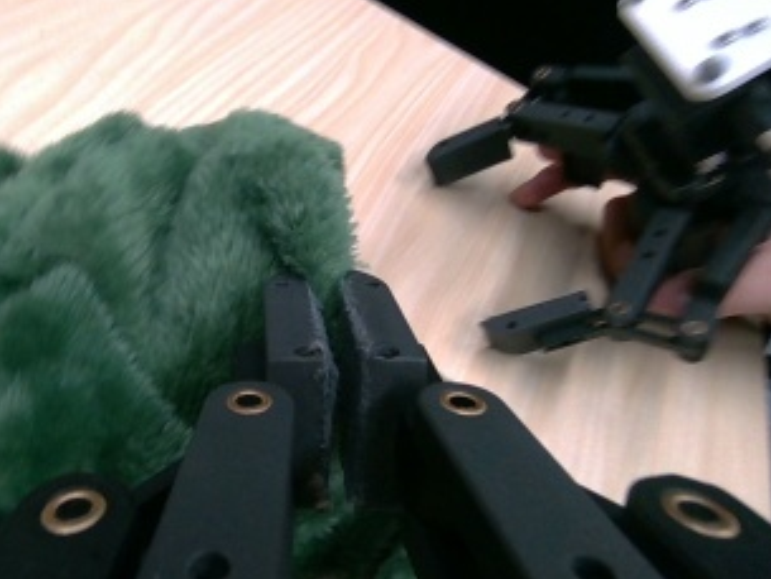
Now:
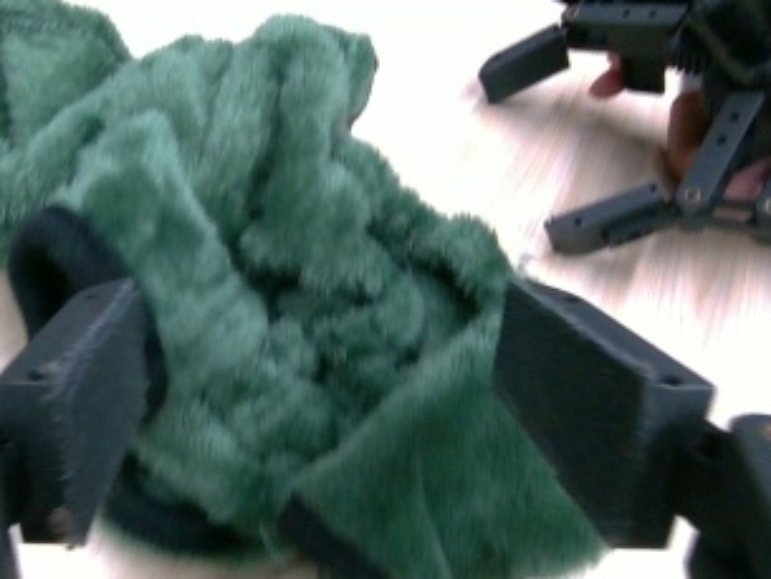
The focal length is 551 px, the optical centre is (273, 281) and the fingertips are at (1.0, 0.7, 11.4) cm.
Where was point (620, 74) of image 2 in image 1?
[561, 168]
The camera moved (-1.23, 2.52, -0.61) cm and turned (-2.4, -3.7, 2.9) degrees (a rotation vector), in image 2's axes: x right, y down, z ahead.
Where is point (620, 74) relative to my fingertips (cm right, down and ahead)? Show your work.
In image 1: (561, 168)
Lens distortion: small
Corrected for the turn = (561, 168) rotated by (2.4, 3.7, -2.9) degrees = (604, 123)
Shift in y = 123 - 74 = 49 px
Pixels from centre = 123 - 281 = -158 px
Depth = (focal length · move down - pixels from centre · move ahead) / shift = (551 · 2.52 - (-158) · (-0.61)) / 49 = (1388.52 - 96.38) / 49 = 1292.14 / 49 = 26.4 cm
Right of the camera ≈ 16.9 cm
Down from the camera ≈ -10.0 cm
From the fingertips = (right, down, depth) - fingertips = (16.9, -10.0, 26.4) - (1.0, 0.7, 11.4) = (15.9, -10.7, 15.0) cm
Is that point where the fingertips would close? no
